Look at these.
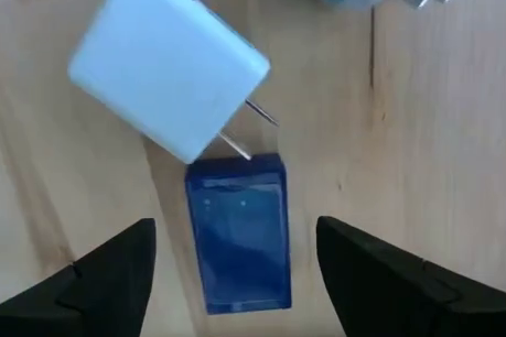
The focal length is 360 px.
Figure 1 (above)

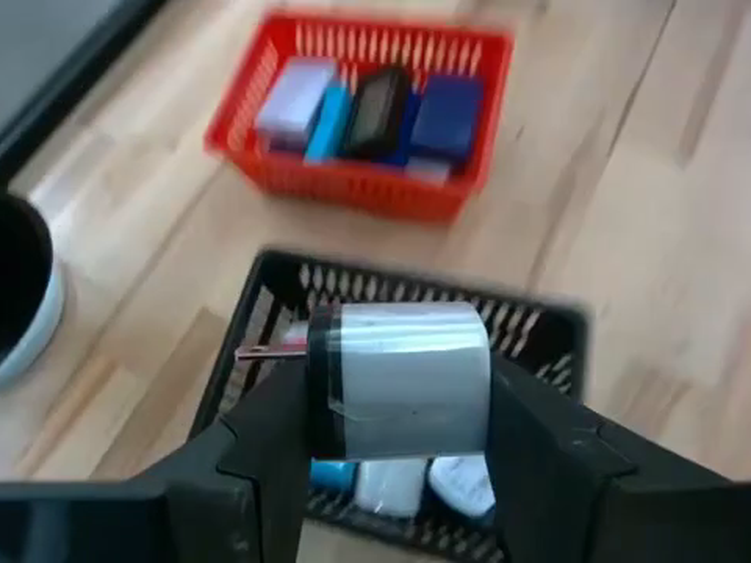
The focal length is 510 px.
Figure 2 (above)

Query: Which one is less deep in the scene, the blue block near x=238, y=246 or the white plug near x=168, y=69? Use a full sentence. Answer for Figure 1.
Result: Of the blue block near x=238, y=246 and the white plug near x=168, y=69, the shallower in depth is the white plug.
